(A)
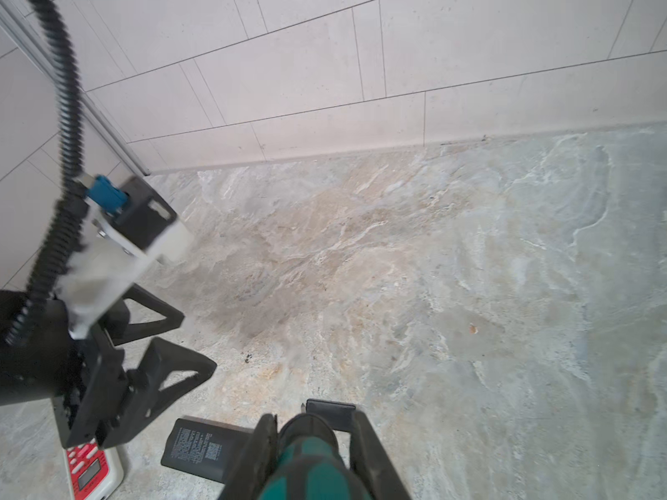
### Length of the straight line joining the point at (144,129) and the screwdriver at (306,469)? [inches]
Approximately 32.4 inches

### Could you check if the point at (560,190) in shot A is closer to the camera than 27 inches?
Yes

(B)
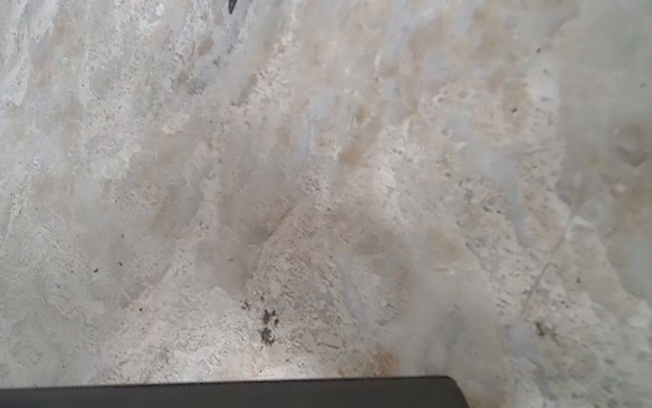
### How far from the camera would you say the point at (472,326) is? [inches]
Approximately 4.8 inches

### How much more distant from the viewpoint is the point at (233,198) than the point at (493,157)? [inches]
Approximately 2.4 inches

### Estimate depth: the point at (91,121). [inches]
Approximately 9.8 inches

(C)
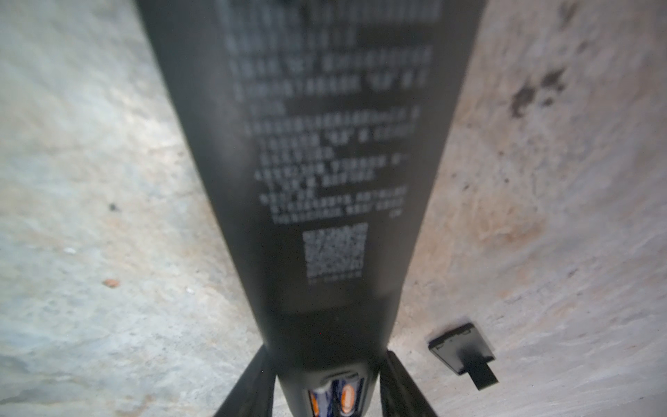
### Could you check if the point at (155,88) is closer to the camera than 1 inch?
No

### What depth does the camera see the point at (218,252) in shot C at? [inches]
Approximately 2.4 inches

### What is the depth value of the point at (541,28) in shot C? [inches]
Approximately 1.7 inches

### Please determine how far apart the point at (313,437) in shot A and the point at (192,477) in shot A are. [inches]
Approximately 12.1 inches

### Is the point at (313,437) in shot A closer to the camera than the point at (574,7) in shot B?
Yes

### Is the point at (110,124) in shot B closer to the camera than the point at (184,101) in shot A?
Yes

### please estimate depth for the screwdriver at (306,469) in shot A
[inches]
Approximately 2.4 inches

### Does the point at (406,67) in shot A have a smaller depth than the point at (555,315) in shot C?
No

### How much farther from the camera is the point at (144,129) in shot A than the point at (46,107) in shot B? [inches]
15.2 inches

